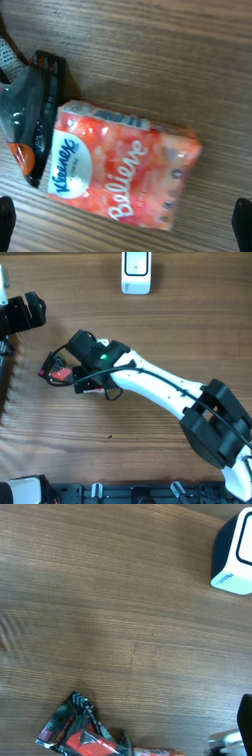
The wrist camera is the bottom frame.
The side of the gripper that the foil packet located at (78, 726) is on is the left.
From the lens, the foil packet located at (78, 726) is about 0.312 metres away.
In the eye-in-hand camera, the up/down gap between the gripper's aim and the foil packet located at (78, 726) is 0.186 metres down.
